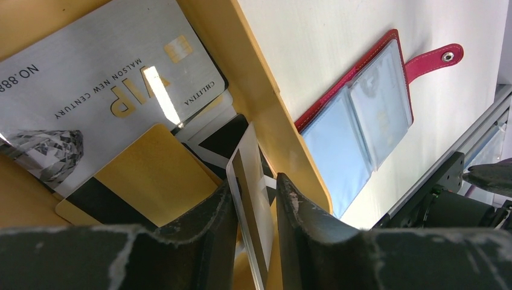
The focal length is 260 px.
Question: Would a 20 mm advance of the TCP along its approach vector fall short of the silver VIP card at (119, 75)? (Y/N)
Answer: N

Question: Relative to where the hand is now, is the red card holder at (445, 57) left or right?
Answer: Right

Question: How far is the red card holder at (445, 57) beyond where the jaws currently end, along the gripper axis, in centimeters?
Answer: Approx. 13.2 cm

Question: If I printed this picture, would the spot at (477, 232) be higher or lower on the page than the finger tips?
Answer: Lower

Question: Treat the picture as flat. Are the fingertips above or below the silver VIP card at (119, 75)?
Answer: Below

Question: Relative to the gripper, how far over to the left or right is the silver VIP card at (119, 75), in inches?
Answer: 2.1 in left

